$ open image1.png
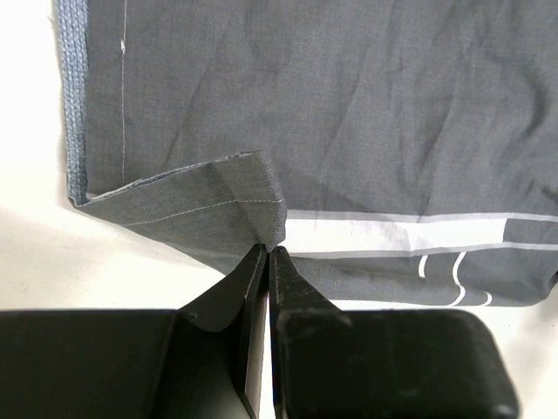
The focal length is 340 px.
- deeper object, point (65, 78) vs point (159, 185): point (65, 78)
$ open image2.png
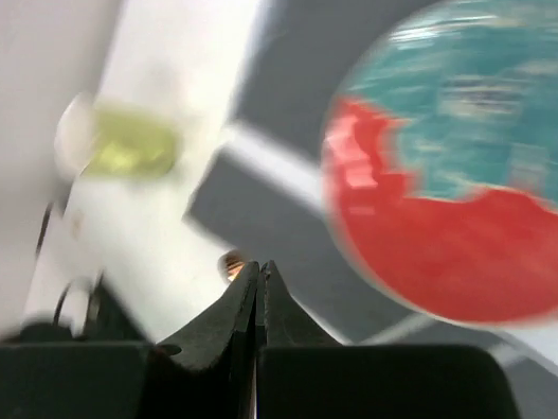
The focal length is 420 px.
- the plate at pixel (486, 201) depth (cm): 25.7
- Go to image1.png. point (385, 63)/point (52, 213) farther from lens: point (385, 63)
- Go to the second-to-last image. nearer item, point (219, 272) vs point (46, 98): point (46, 98)
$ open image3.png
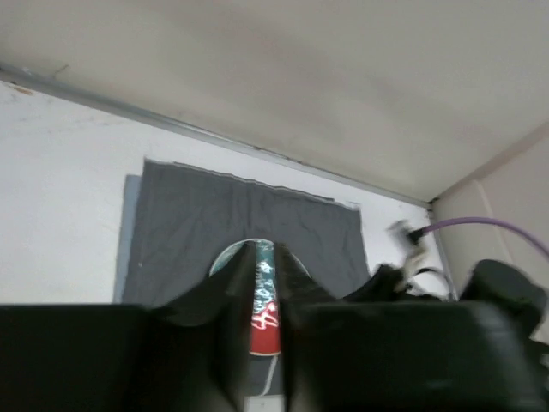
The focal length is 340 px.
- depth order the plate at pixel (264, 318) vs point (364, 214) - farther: point (364, 214)
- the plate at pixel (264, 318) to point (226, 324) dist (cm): 56.2
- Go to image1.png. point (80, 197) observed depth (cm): 19.7
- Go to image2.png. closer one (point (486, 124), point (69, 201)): point (486, 124)
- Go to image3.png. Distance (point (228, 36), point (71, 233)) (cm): 42.3
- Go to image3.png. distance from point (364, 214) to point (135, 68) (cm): 62.5
